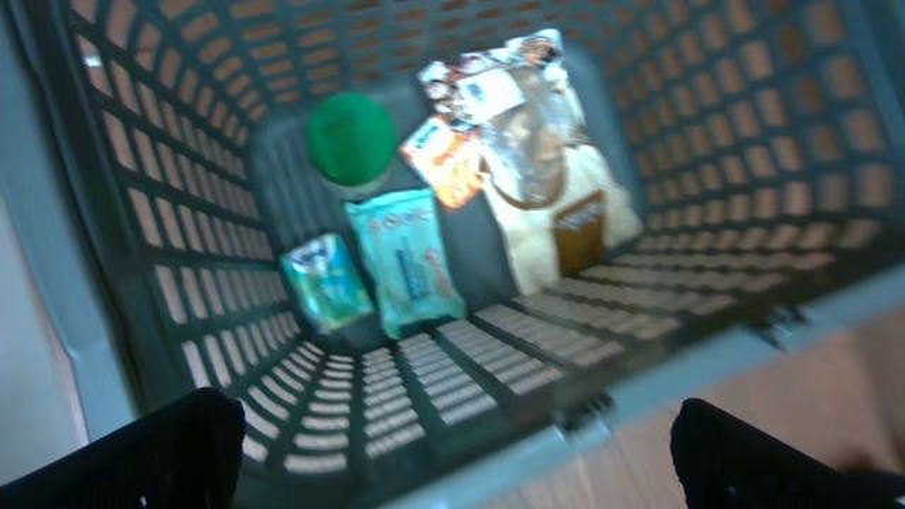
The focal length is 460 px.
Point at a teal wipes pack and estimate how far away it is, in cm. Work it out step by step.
Location: (393, 219)
Edge pixels: (386, 194), (426, 318)
Size in pixels = √((426 − 386)² + (318 − 194)²) = 130 px
Actual size ≈ 11.5 cm
Depth = focal length × actual size / size in pixels = 460 × 11.5 / 130 = 40.7 cm
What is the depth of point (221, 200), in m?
0.310
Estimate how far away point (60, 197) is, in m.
0.162
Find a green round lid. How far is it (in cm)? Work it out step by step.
Location: (349, 133)
Edge pixels: (317, 106), (382, 171)
Size in pixels = √((382 − 317)² + (171 − 106)²) = 92 px
Actual size ≈ 6.6 cm
Depth = focal length × actual size / size in pixels = 460 × 6.6 / 92 = 33.0 cm
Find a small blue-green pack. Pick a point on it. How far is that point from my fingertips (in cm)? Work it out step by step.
Where the fingertips would meet: pixel (449, 418), depth ≈ 9.5 cm
Small blue-green pack: pixel (318, 267), depth ≈ 38.2 cm
Ahead = object depth − fingertip depth = 38.2 − 9.5 = 28.7 cm
Right of the fingertips ≈ -11.2 cm
Down from the fingertips ≈ -2.4 cm
Straight-line distance = √(ahead² + right² + down²) = √(28.7² + (-11.2)² + (-2.4)²) = 30.9 cm
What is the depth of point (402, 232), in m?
0.403
